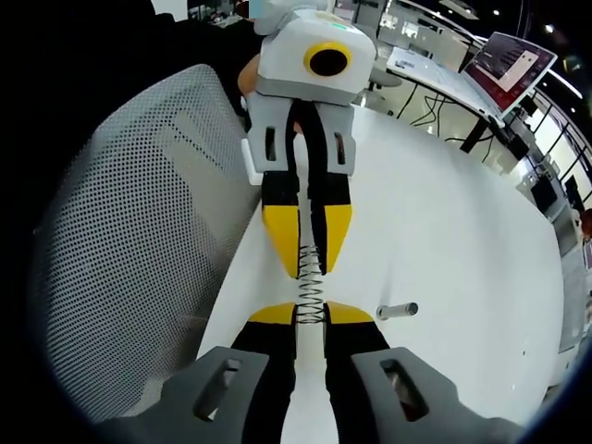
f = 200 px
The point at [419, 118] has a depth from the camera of 1.870 meters.
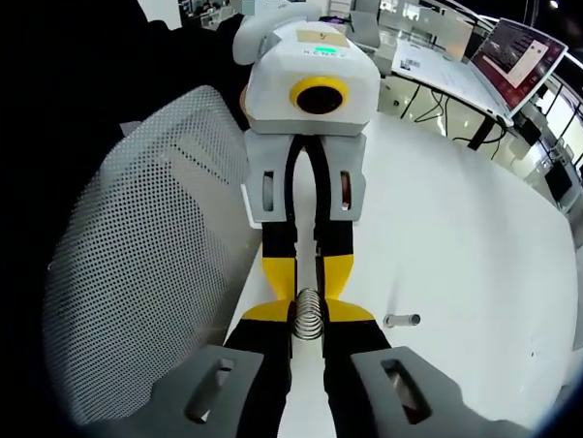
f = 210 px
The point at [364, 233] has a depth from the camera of 0.250 meters.
